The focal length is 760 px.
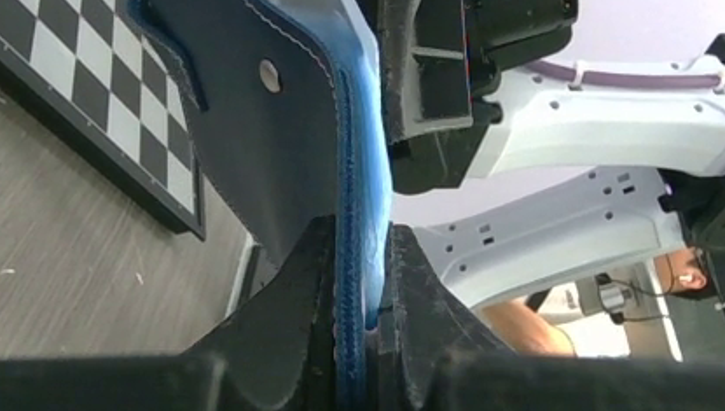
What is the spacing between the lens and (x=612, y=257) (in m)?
0.534

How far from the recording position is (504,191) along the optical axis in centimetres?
89.8

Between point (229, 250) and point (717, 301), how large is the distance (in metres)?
0.747

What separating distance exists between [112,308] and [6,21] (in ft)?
0.560

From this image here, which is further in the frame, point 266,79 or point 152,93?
point 152,93

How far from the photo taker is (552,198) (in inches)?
21.47

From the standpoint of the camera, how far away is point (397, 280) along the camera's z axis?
0.108 m

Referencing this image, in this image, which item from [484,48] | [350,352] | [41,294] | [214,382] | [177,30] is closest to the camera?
[214,382]

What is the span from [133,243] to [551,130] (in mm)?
270

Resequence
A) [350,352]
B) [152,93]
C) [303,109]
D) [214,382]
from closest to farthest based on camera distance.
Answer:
[214,382] → [350,352] → [303,109] → [152,93]

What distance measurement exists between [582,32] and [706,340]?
0.582 meters

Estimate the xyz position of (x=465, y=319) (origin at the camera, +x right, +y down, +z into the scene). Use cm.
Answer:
(1.3, 1.4, 9.4)

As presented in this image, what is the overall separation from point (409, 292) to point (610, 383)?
0.068 meters

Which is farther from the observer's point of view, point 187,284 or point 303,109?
point 187,284

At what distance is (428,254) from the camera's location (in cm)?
56.9

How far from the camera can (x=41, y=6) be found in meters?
0.423

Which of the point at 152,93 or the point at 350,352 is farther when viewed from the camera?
the point at 152,93

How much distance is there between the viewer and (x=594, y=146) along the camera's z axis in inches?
17.06

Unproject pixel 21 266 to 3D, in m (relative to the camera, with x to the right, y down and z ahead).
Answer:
(-0.169, 0.030, 0.379)

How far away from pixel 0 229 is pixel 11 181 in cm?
3.1

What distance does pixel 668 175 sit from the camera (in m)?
0.505

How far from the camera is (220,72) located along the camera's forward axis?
15.1 centimetres

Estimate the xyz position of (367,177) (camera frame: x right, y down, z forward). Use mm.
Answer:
(1, -4, 115)
